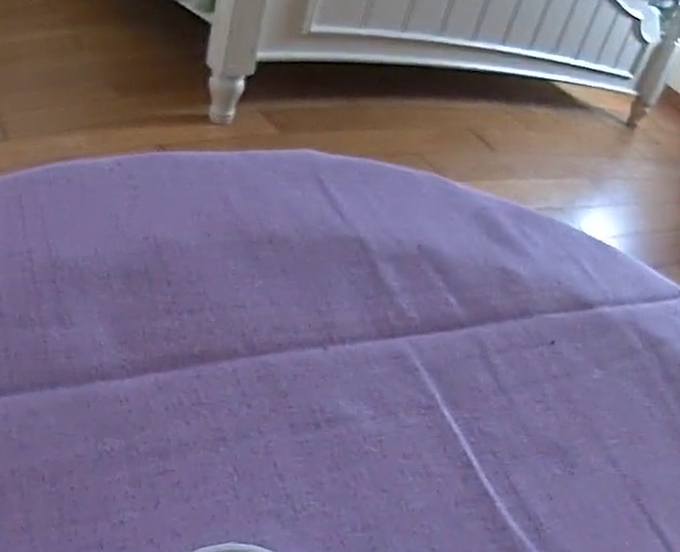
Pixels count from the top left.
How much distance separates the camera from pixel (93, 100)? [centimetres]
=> 145.7 centimetres
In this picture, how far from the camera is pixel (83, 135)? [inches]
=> 52.2 inches
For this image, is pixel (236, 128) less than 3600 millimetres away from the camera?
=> yes
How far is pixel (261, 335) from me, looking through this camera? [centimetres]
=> 18.4 centimetres
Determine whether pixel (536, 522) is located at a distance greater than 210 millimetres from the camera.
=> no
